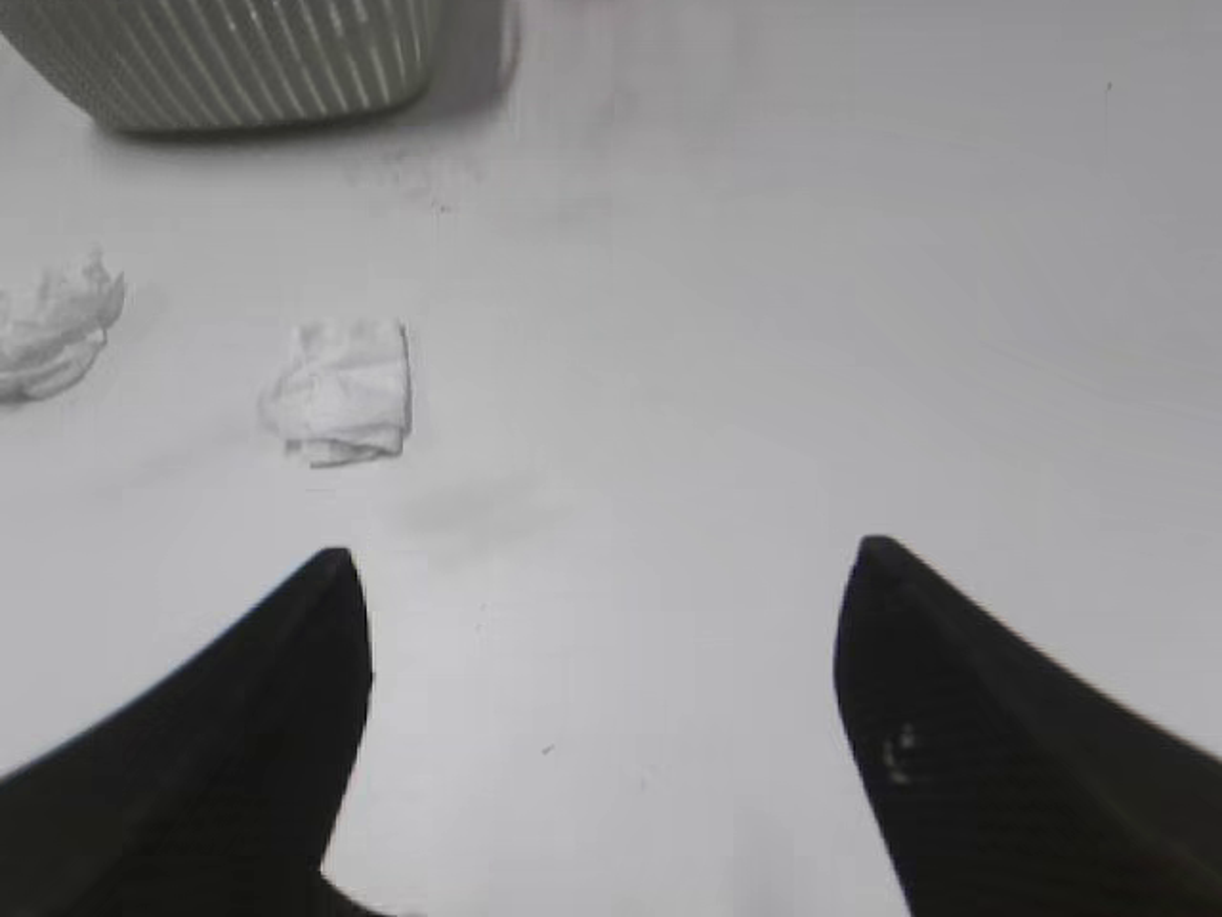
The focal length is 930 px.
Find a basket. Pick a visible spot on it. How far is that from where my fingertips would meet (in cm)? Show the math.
Where the fingertips would meet: pixel (606, 620), depth ≈ 12.1 cm
Basket: pixel (146, 65), depth ≈ 41.4 cm
Forward = object depth - fingertip depth = 41.4 - 12.1 = 29.3 cm
Right of the fingertips ≈ -20.4 cm
Down from the fingertips ≈ -18.2 cm
Straight-line distance = √(forward² + right² + down²) = √(29.3² + (-20.4)² + (-18.2)²) = 40.1 cm
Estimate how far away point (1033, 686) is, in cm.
8.5
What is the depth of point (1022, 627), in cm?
30.8
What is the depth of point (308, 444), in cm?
36.4
